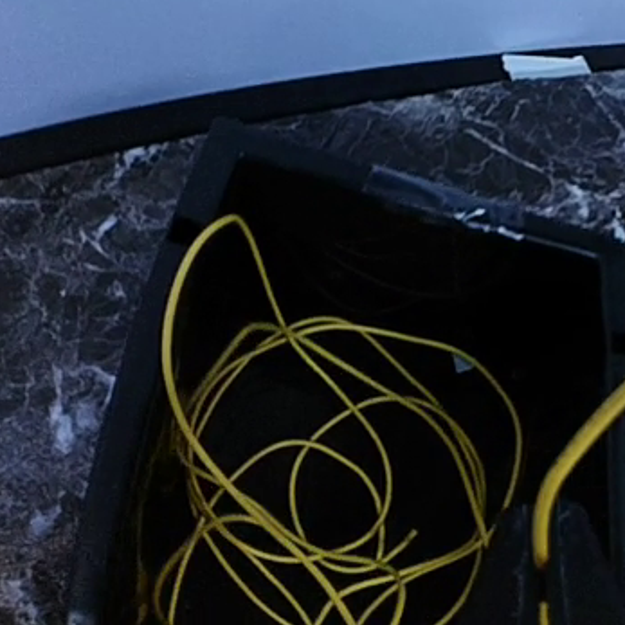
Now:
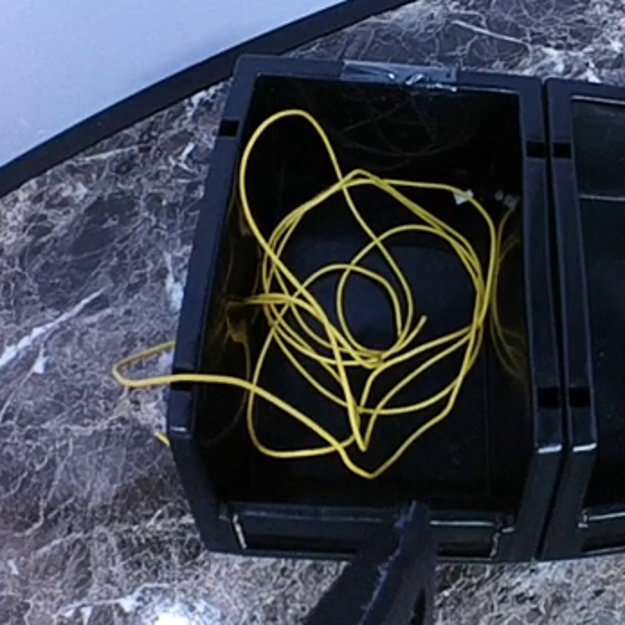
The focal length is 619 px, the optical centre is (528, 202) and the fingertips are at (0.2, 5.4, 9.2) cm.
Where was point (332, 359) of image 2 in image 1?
[286, 572]
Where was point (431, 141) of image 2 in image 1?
[453, 287]
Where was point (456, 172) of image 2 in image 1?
[461, 330]
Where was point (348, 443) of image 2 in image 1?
out of view
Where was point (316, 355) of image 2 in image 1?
[263, 566]
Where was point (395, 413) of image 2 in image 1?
out of view
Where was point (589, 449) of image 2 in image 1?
out of view
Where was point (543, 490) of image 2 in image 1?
out of view
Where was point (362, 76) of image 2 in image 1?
[394, 194]
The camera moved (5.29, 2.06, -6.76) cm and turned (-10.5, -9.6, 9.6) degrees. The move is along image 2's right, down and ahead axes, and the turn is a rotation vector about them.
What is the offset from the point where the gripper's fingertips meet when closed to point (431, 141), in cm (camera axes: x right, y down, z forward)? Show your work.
Same point in image 1: (453, 287)
Lens distortion: small
Without the rotation = (453, 287) rotated by (10.5, 9.6, -9.6) degrees = (563, 176)
Disparity in x = 563 - 431 = 132 px
Pixels from centre = 563 - 528 = 35 px
Depth = (focal length × move right - pixels from centre × move ahead) / disparity = (619 × 5.29 - 35 × (-6.76)) / 132 = (3274.51 - (-236.6)) / 132 = 3511.11 / 132 = 26.6 cm
Right of the camera = (x - centre x) × depth / focal length = (431 - 528) × 26.6 / 619 = -4.2 cm
Down from the camera = (y - centre y) × depth / focal length = (141 - 202) × 26.6 / 619 = -2.6 cm
Offset = (right, down, depth) - fingertips = (-4.2, -2.6, 26.6) - (0.2, 5.4, 9.2) = (-4.4, -8.0, 17.4) cm
Is that point where the fingertips would close? no
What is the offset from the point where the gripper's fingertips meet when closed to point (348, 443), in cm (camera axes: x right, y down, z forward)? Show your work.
Same point in image 1: out of view, so can't triangulate
Depth ≈ 22.5 cm
Right of the camera ≈ -7.1 cm
Down from the camera ≈ 9.5 cm
Offset = (right, down, depth) - fingertips = (-7.1, 9.5, 22.5) - (0.2, 5.4, 9.2) = (-7.3, 4.1, 13.3) cm
Is that point where the fingertips would close? no
